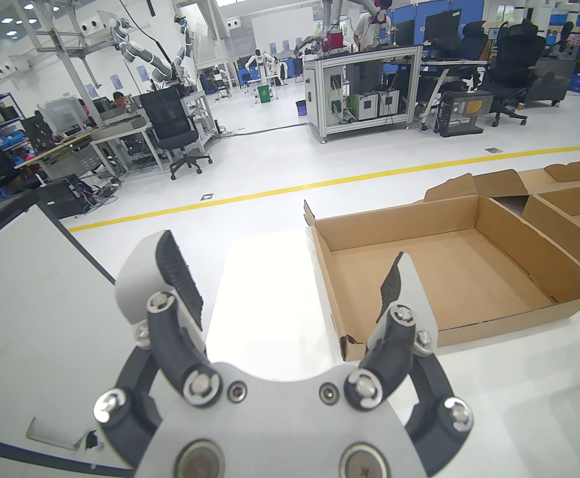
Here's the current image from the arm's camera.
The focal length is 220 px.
How far does the surface at [79, 122] lie from the point of view of this shot? Answer in m.
Answer:
3.11
The surface at [91, 47] to the surface at [195, 168], how far? Answer in m.
Answer:
2.77
what is distance between the surface at [259, 85] and the surface at [216, 32]
Answer in m.
Answer:
1.67
If I'm looking through this camera, how far away is the surface at [91, 47]? Answer in m.
Answer:
3.08
Guess how far the surface at [195, 168] is from the lens. Answer in m.
Answer:
3.05
